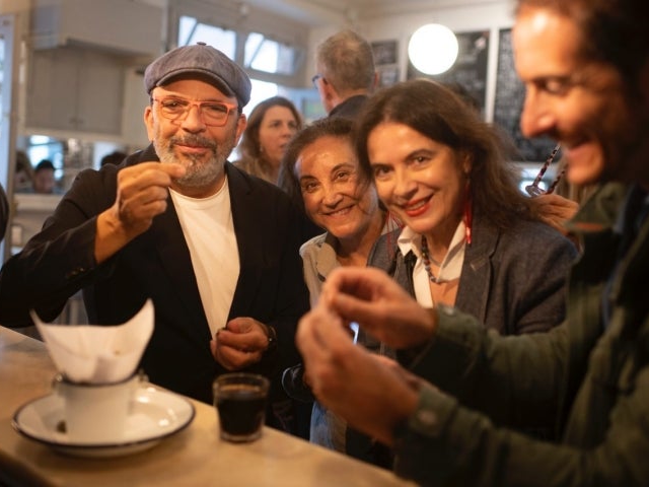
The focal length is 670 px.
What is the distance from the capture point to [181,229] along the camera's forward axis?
205 cm

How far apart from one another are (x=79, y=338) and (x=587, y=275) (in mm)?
875

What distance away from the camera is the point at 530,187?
79.7 inches

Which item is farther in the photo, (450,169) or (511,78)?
(511,78)

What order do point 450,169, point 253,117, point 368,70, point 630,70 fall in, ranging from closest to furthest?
point 630,70, point 450,169, point 368,70, point 253,117

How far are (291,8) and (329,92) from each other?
414 centimetres

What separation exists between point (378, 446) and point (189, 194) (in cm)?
106

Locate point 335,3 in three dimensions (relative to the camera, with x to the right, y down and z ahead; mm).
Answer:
(122, -2723, 7581)

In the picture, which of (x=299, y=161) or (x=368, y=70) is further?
(x=368, y=70)

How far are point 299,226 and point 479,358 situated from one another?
4.30 feet

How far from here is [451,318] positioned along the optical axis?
1.15 m

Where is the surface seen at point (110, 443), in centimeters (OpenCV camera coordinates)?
(-34, 32, 108)

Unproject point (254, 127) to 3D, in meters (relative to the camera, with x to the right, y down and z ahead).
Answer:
(-0.43, -0.70, 4.05)

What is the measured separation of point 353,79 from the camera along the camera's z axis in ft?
11.2

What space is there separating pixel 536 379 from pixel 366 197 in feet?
3.92

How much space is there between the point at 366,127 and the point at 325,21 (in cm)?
641

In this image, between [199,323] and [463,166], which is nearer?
[463,166]

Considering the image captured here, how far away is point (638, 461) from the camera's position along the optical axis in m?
0.79

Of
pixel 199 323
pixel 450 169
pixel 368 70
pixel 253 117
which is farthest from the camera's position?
pixel 253 117

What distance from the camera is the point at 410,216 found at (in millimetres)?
1632

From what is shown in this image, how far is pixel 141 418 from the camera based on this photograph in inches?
48.9

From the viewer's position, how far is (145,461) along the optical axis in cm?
112

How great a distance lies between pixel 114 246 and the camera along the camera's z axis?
170 cm
